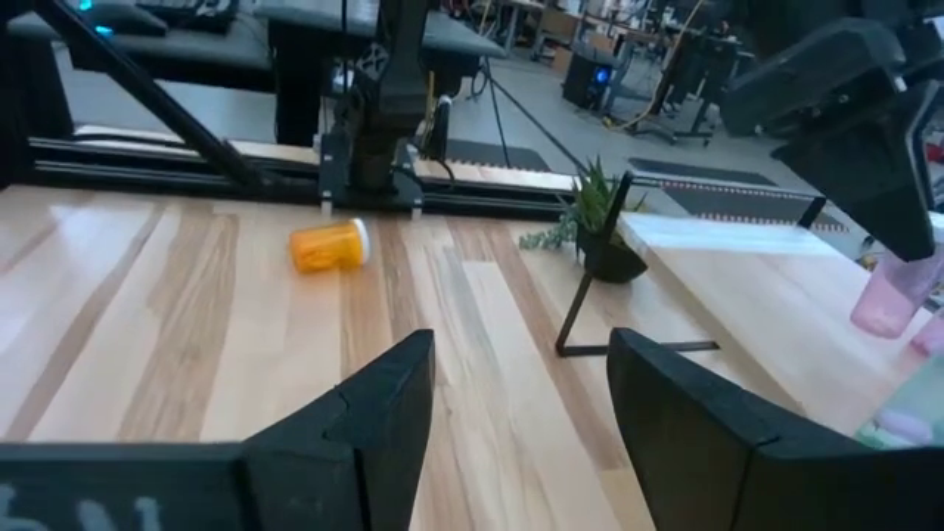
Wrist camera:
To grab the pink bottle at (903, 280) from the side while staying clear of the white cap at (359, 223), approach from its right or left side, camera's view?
Right
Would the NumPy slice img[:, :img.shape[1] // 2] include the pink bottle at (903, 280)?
No
